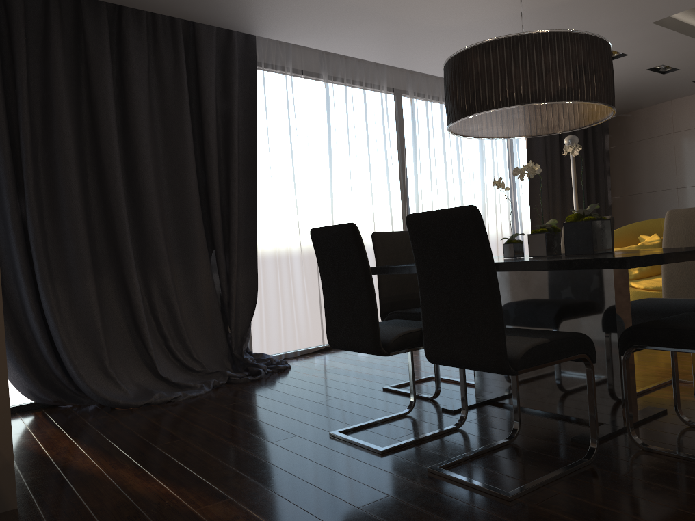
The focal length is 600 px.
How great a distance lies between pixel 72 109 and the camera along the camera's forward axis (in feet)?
13.0

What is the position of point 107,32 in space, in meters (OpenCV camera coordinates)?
(-1.54, -1.48, 4.08)

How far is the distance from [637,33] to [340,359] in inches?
142

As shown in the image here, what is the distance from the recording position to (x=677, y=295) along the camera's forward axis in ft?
10.3

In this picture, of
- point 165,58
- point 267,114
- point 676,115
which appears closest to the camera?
point 165,58

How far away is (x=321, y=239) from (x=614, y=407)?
4.83ft

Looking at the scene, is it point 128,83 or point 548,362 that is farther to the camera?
point 128,83

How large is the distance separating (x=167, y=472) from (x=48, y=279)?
1.80 meters

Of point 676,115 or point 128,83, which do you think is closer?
point 128,83

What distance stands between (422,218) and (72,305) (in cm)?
264

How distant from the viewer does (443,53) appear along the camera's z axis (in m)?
5.07

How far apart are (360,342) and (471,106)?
3.76ft

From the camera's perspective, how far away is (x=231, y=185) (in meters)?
4.64

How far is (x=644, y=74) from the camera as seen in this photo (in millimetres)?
5913

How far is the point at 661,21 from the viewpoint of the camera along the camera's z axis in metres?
4.57

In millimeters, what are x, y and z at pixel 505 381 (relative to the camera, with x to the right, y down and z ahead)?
(809, 622, 3020)

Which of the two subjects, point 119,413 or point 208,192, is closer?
point 119,413

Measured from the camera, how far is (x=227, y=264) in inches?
187

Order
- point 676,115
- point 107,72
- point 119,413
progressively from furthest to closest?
point 676,115 > point 107,72 > point 119,413

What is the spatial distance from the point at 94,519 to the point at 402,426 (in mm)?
1320

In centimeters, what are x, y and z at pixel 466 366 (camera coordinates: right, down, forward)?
(41, 37, 206)

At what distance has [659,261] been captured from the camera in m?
2.02

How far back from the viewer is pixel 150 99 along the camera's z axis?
434cm
